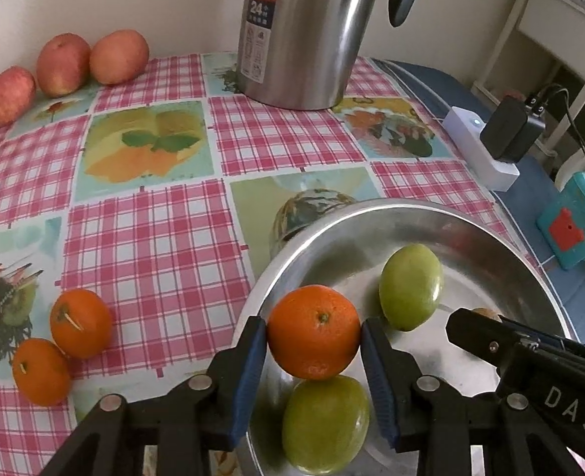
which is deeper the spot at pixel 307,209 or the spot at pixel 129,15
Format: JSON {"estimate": "spot at pixel 129,15"}
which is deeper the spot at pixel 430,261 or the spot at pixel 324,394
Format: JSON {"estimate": "spot at pixel 430,261"}
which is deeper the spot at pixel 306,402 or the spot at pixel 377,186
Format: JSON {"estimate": "spot at pixel 377,186"}
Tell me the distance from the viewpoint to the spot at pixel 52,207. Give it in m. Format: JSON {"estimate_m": 0.18}
